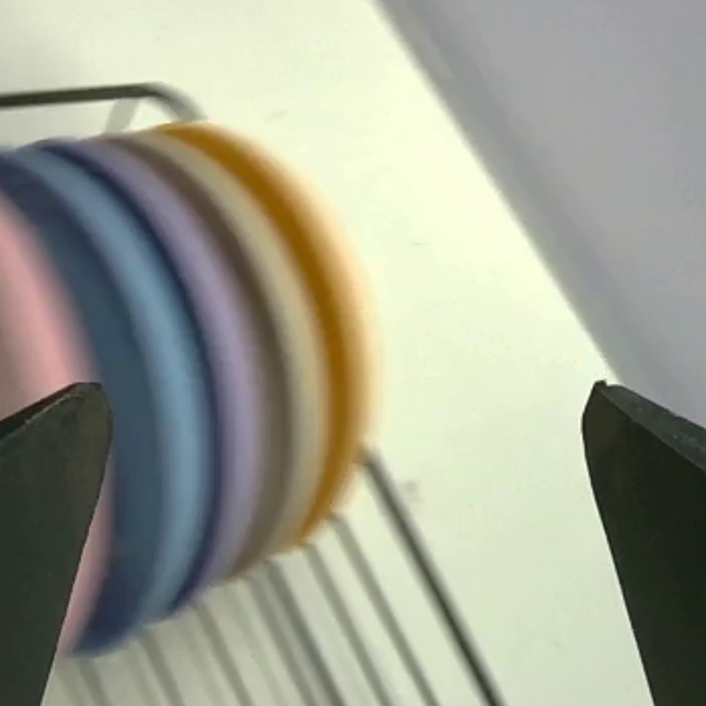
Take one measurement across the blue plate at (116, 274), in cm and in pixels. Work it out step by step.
Physical size ≈ 15.5 cm
Opposite edges: (58, 159), (166, 609)
Apparent size = √((166 - 58)² + (609 - 159)²) = 463 px
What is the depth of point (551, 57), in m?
0.699
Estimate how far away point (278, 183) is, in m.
0.296
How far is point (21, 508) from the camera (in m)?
0.112
